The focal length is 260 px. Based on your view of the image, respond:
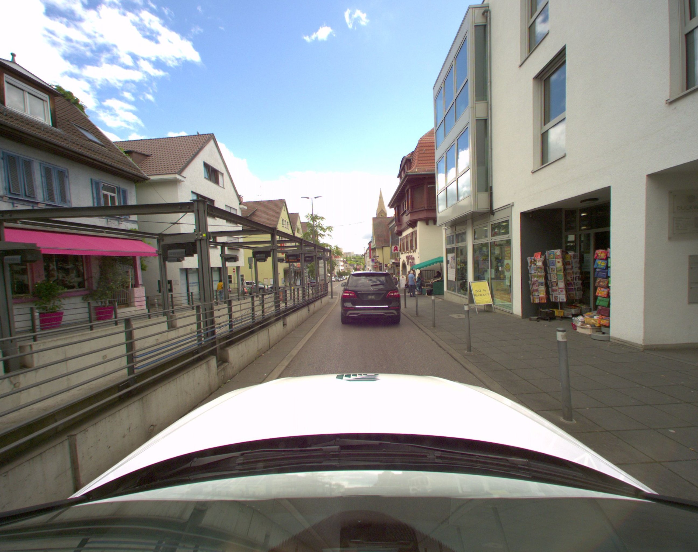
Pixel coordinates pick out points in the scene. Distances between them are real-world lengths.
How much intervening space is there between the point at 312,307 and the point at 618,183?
9.12 meters

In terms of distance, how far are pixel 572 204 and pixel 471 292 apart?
3.89m

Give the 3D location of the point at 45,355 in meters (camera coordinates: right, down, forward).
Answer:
(-4.81, 1.25, 4.08)

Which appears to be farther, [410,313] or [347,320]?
[410,313]

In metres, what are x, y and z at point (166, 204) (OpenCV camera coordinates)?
(-2.62, -0.96, 3.65)

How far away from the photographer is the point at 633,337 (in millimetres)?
4618

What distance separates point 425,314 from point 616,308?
546 cm

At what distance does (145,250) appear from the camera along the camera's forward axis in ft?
43.3

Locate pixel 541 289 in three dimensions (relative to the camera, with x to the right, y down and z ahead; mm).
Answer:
(5147, 418, 7171)

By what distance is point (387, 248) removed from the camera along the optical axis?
184 ft

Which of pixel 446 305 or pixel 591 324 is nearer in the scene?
pixel 591 324

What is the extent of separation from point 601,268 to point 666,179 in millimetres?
1746

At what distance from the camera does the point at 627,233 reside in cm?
466

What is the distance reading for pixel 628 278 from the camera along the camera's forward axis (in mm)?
4667

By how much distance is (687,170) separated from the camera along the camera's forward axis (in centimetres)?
427

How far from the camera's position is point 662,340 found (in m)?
4.52

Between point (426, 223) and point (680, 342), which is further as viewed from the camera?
point (426, 223)

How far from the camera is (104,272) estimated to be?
11.7 m

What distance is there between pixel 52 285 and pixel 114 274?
2.38 meters

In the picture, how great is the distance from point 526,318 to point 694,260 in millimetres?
3550

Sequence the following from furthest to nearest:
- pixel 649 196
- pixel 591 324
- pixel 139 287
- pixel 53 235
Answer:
pixel 139 287, pixel 53 235, pixel 591 324, pixel 649 196

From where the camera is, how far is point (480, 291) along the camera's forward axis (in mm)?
9503

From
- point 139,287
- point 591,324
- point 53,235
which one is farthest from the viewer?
point 139,287
